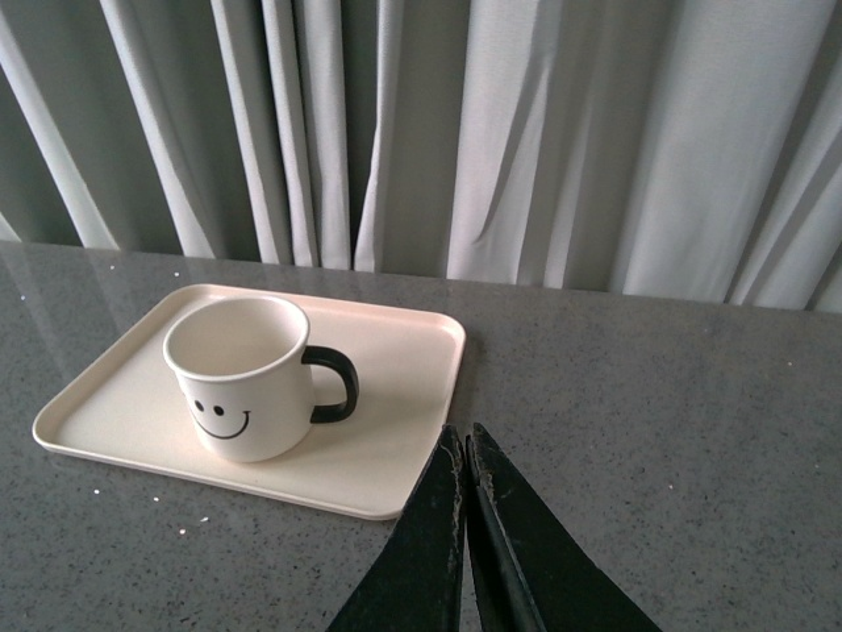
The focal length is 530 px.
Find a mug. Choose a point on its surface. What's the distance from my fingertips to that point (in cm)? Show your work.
Where the fingertips would meet: at (462, 440), depth ~ 10.0 cm
Mug: at (241, 356), depth ~ 40.2 cm
Ahead = object depth - fingertip depth = 40.2 - 10.0 = 30.2 cm
Right of the fingertips ~ -14.6 cm
Down from the fingertips ~ 0.4 cm
Distance = sqrt(ahead**2 + right**2 + down**2) = sqrt(30.2**2 + (-14.6)**2 + 0.4**2) = 33.5 cm
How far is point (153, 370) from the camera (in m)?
0.453
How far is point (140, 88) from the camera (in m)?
0.493
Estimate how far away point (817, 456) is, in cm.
37.4
